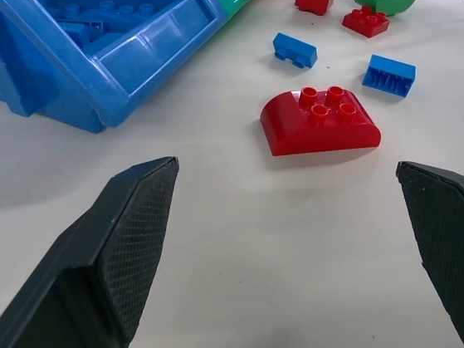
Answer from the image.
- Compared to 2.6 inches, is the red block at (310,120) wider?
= no
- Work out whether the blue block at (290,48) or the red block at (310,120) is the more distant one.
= blue block
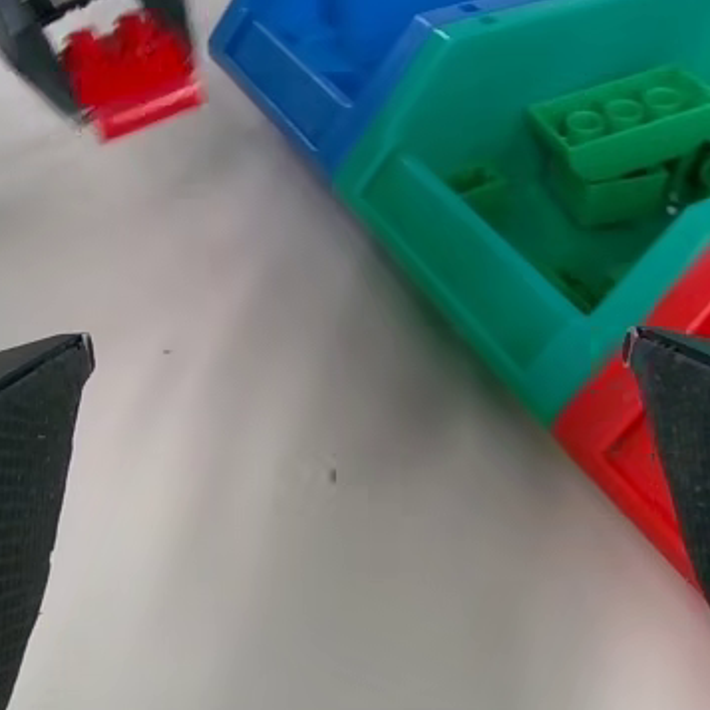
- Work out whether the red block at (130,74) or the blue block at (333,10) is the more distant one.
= blue block
